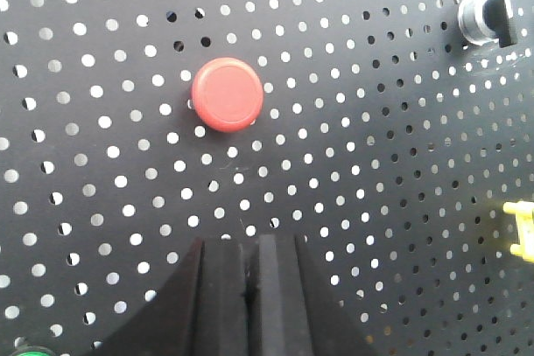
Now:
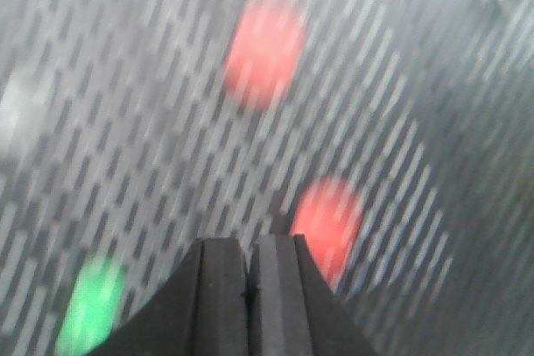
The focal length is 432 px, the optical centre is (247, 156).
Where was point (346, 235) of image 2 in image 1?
hidden
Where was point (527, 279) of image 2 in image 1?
[458, 330]
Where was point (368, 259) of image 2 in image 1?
hidden
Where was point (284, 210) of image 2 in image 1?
hidden
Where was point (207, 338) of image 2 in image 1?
on the gripper
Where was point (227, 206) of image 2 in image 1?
hidden
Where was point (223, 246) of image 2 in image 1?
on the gripper
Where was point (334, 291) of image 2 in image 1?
hidden
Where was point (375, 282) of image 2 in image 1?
hidden
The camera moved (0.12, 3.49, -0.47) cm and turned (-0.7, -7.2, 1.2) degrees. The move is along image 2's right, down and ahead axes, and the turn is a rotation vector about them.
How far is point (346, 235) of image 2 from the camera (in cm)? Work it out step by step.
In image 1: hidden, so can't triangulate
Depth ≈ 25.3 cm
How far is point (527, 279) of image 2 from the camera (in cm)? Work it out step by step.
In image 1: (458, 330)
Lens distortion: small
Corrected for the turn = (458, 330) rotated by (0.7, 7.2, -1.2) degrees = (533, 331)
Disparity in y = 331 − 279 = 52 px
Pixels from centre = 331 − 156 = 175 px
Depth = (focal length × move down − pixels from centre × move ahead) / disparity = (432 × 3.49 − 175 × (-0.47)) / 52 = (1507.68 − (-82.25)) / 52 = 1589.93 / 52 = 30.6 cm
